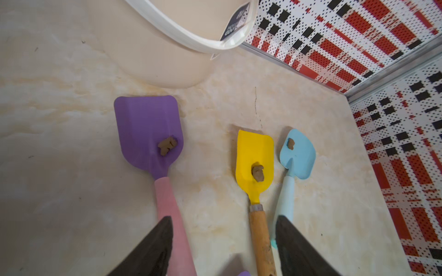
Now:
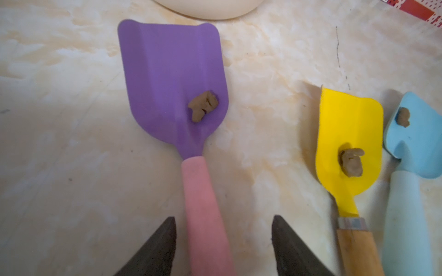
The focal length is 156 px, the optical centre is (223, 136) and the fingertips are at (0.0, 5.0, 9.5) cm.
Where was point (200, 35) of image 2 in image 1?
[165, 104]
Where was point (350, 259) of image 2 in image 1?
[253, 227]
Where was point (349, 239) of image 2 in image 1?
[253, 216]
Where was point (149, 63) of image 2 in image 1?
[133, 122]
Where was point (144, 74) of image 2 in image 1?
[129, 128]
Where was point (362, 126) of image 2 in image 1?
[263, 152]
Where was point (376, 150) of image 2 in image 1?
[271, 165]
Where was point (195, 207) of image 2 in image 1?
[163, 206]
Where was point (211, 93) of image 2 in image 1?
[172, 138]
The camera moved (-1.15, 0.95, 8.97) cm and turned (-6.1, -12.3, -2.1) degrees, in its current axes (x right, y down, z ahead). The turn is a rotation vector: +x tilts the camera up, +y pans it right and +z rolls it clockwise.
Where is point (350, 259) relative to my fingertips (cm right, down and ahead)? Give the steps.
Match in image 1: (253, 227)
Lens distortion: small
Corrected for the turn = (253, 227) rotated by (6.1, 12.3, 2.1) degrees = (284, 212)
Disparity in x = 284 − 350 = -66 px
Pixels from centre = 284 − 223 = 61 px
Depth = (focal length × move right − pixels from centre × move ahead) / disparity = (156 × (-1.15) − 61 × 8.97) / (-66) = (-179.4 − 547.17) / (-66) = -726.57 / (-66) = 11.0 cm
Right of the camera ≈ 9.1 cm
Down from the camera ≈ 8.2 cm
Offset = (right, down, depth) − fingertips = (9.1, 8.2, 11.0) − (0.0, 5.0, 9.5) = (9.1, 3.2, 1.5) cm
Between the fingers? no
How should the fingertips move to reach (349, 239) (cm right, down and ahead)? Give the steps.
Match in image 1: (253, 216)
Lens distortion: small
Corrected for the turn = (253, 216) rotated by (6.1, 12.3, 2.1) degrees = (285, 202)
Disparity in x = 285 − 349 = -64 px
Pixels from centre = 285 − 223 = 62 px
Depth = (focal length × move right − pixels from centre × move ahead) / disparity = (156 × (-1.15) − 62 × 8.97) / (-64) = (-179.4 − 556.14) / (-64) = -735.54 / (-64) = 11.5 cm
Right of the camera ≈ 9.3 cm
Down from the camera ≈ 7.2 cm
Offset = (right, down, depth) − fingertips = (9.3, 7.2, 11.5) − (0.0, 5.0, 9.5) = (9.3, 2.2, 2.0) cm
Between the fingers? no
